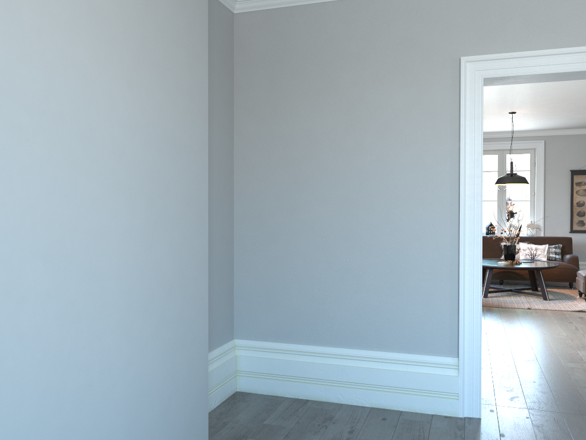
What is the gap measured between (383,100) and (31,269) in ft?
7.90

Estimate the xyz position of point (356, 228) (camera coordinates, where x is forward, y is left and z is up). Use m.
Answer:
(3.46, -0.41, -0.05)

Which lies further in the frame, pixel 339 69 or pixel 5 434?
pixel 339 69

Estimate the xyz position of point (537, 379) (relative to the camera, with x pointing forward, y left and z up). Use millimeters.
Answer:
(3953, -1836, -1197)

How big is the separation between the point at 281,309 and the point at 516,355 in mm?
2330

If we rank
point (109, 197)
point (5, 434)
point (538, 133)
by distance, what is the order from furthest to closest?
point (538, 133) → point (109, 197) → point (5, 434)

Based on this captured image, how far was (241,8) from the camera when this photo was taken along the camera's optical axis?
12.0 feet

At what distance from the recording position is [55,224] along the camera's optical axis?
1760 millimetres

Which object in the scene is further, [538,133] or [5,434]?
[538,133]

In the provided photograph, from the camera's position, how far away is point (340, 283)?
3499mm

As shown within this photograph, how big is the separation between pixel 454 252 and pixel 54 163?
2.38 meters

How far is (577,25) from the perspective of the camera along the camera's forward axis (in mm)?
3027

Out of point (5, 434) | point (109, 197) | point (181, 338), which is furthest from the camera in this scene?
point (181, 338)

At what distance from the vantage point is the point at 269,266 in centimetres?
366

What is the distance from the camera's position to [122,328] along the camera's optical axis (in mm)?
2104

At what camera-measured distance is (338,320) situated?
3.51 meters

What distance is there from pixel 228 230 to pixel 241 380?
41.5 inches

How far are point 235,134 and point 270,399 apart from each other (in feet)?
6.01

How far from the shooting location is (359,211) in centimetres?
345

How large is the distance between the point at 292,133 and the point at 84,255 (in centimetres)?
199

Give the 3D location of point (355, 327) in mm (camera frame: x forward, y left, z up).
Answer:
(3473, -411, -709)

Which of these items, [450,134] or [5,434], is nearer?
[5,434]

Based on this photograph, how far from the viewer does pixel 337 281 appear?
3.51 metres
